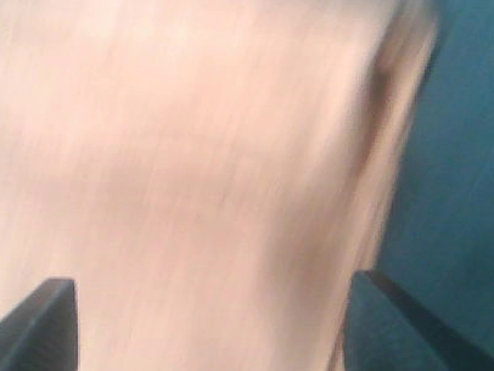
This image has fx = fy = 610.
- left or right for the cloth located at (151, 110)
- Left
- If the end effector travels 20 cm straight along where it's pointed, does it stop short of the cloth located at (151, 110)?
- No
